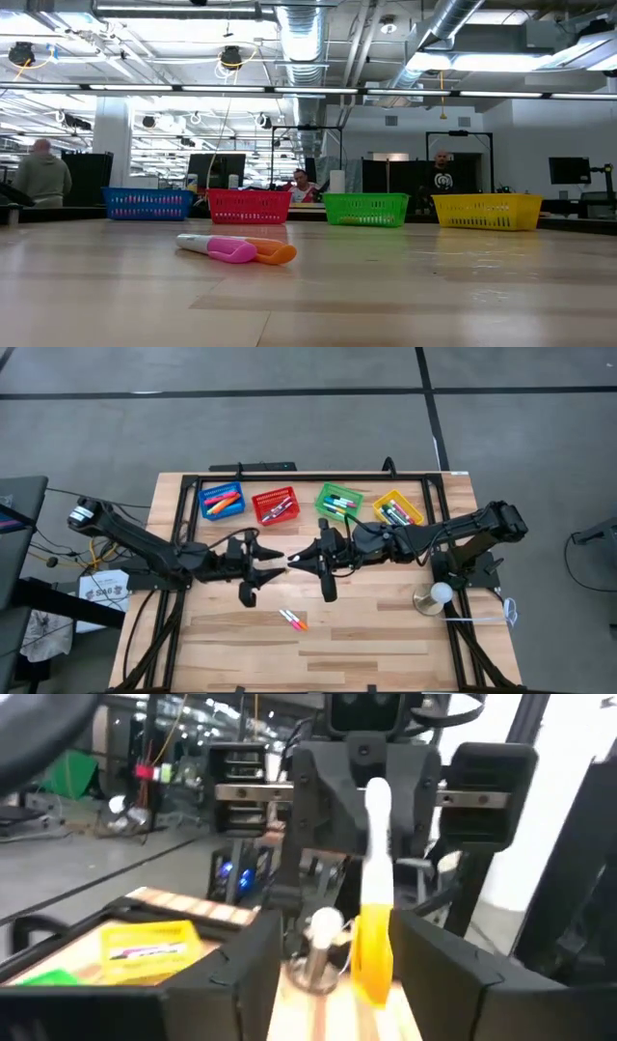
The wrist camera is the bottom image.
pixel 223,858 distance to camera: 2.60 m
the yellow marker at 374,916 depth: 0.11 m
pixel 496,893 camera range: 3.58 m
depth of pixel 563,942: 0.67 m
